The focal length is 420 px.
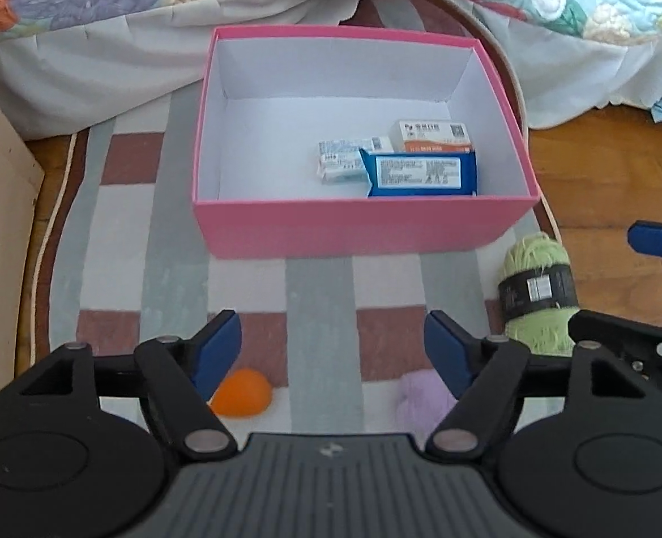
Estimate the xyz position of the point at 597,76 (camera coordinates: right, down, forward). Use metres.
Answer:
(0.339, -0.232, 0.415)

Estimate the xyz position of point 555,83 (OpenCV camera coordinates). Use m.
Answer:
(0.292, -0.230, 0.449)

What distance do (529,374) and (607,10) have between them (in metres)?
0.46

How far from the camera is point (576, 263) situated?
0.45m

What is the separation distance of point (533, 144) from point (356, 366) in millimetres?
373

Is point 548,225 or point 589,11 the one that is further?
point 548,225

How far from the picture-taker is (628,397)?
0.07 metres

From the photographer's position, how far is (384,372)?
374 mm

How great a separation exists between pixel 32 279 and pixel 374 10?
0.52 metres

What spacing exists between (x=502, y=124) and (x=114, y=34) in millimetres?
410

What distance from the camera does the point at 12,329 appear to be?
326 mm

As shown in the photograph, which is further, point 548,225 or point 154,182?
point 548,225

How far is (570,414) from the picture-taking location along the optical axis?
6.4cm

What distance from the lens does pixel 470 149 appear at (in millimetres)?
429

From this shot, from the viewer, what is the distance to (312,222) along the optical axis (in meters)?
0.33

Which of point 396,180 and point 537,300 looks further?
point 396,180

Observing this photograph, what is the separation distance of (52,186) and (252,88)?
258 mm

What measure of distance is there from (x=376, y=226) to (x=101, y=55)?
13.40 inches

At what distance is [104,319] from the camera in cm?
35.5

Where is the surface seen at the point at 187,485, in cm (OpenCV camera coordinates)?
(-2.0, 3.2, 5.3)

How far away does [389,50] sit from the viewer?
40.4 centimetres
